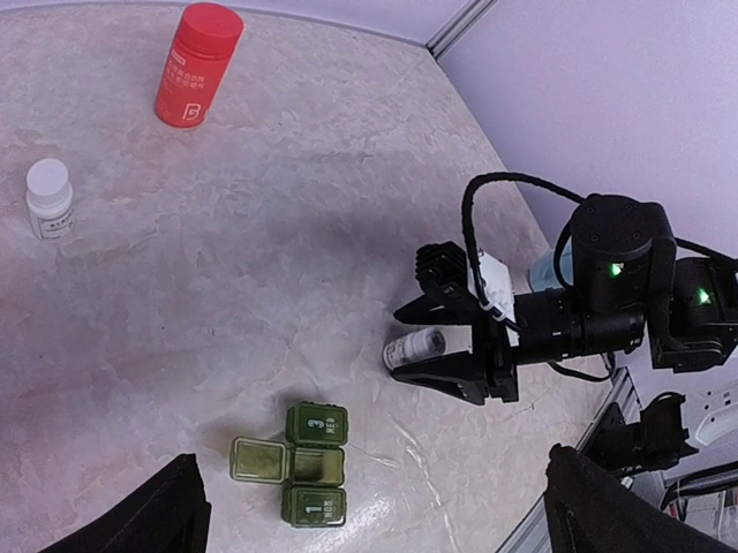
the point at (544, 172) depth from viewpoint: 27.0 in.
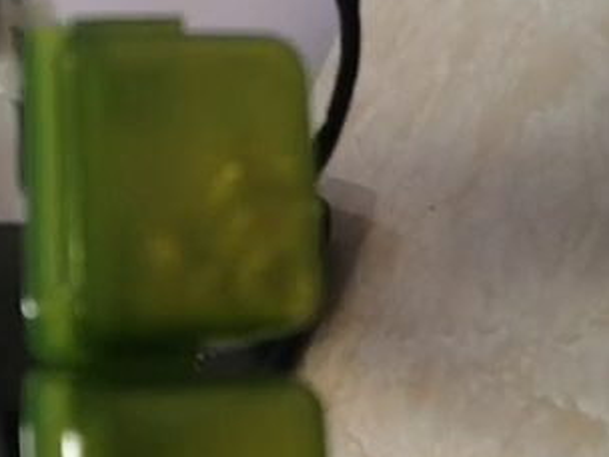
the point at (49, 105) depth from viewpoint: 3.0 in.
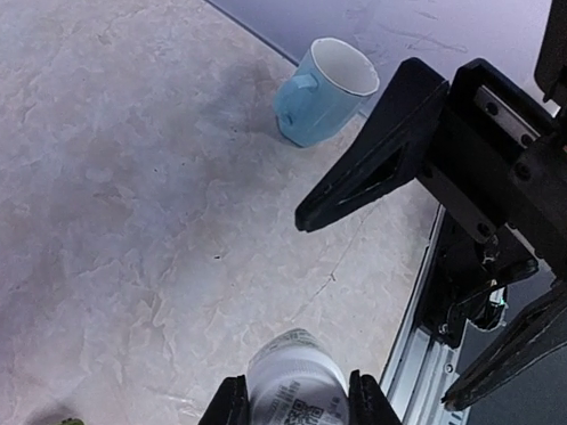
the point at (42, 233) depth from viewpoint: 11.7 in.
